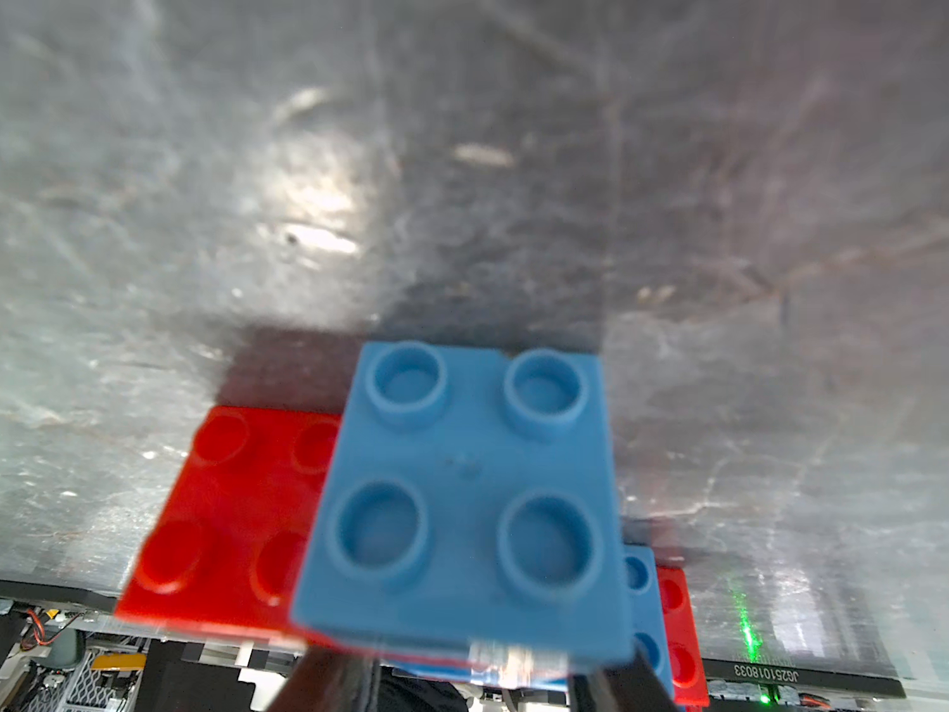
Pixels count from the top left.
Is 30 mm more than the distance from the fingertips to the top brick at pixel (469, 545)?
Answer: no
